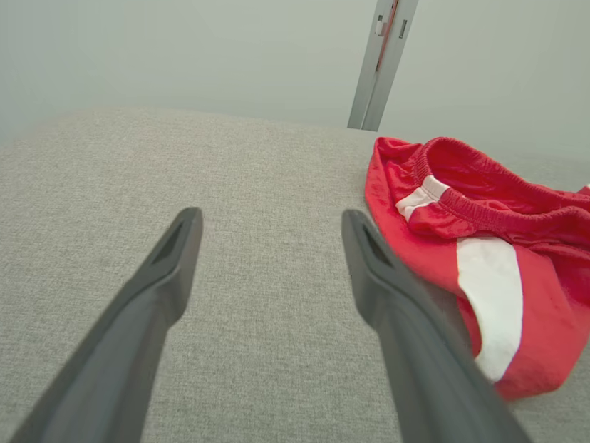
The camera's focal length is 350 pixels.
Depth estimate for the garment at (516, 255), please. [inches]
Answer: 10.2 inches
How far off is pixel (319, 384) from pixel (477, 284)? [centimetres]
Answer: 11.6 centimetres
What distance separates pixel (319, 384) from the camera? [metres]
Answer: 0.205 metres
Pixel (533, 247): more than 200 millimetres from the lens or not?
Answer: yes
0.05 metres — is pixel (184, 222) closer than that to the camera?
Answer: no
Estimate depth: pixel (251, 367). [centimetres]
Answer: 20.3 centimetres
